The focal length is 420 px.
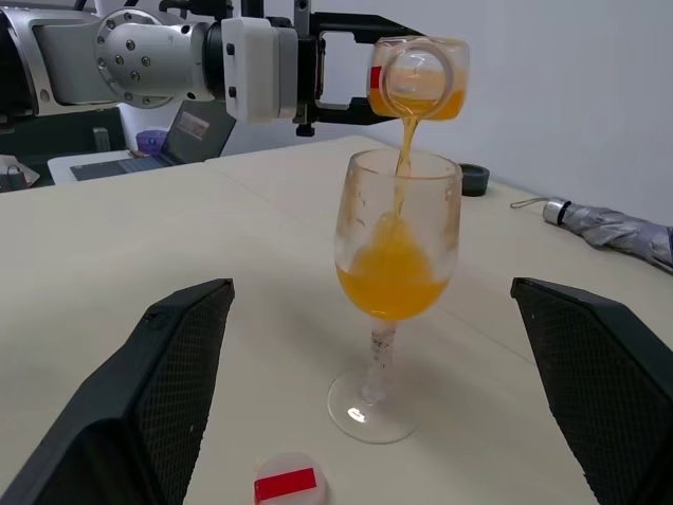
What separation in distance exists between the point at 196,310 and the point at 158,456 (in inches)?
1.02

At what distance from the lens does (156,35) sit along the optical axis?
0.833 feet

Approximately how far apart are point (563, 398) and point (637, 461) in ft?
0.062

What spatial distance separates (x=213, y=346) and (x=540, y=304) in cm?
7.2

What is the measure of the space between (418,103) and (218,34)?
12.8cm

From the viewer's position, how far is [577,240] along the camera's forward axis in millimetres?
560

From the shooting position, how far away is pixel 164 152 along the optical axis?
1239 millimetres

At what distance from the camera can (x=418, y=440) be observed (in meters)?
0.274

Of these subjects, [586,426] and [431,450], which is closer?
[586,426]

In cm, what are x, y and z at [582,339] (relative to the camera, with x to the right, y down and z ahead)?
(4.5, 1.6, 7.7)

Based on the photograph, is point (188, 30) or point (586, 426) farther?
point (188, 30)

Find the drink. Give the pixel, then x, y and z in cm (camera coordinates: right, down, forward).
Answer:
[392,276], at (3.0, 1.3, 22.5)

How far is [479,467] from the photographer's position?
25.9 cm

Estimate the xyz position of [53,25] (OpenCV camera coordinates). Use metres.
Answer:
(-0.173, -0.138, 0.249)

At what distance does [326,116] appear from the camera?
27.4 cm

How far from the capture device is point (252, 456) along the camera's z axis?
0.255 m

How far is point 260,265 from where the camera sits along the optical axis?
0.456 m

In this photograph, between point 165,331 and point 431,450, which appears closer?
point 165,331
